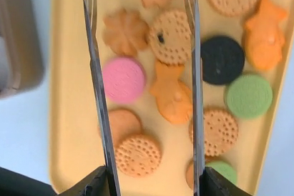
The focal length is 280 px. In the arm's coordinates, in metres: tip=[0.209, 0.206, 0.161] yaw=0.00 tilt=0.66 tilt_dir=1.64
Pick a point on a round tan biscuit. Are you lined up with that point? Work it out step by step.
Round tan biscuit: pixel (170, 36)
Where the gripper would land if it went straight down: (164, 124)
Offset right in the picture ≈ 0.007 m
Offset up in the picture ≈ 0.083 m
Picture right, in the arm's axes = (cos(yaw), sin(yaw)) = (cos(0.00), sin(0.00)) = (1.000, 0.000)
Picture up, in the arm's axes = (-sin(yaw), cos(yaw)) = (0.000, 1.000)
Move = offset right × picture right + offset up × picture up = 0.007 × (1.000, 0.000) + 0.083 × (0.000, 1.000) = (0.007, 0.083) m
Goal = tip + move = (0.209, 0.206) + (0.007, 0.083) = (0.216, 0.289) m
Distance to move = √(0.007² + 0.083²) = 0.083 m
Lined up (within 0.02 m)? 0.083 ≥ 0.02, so no
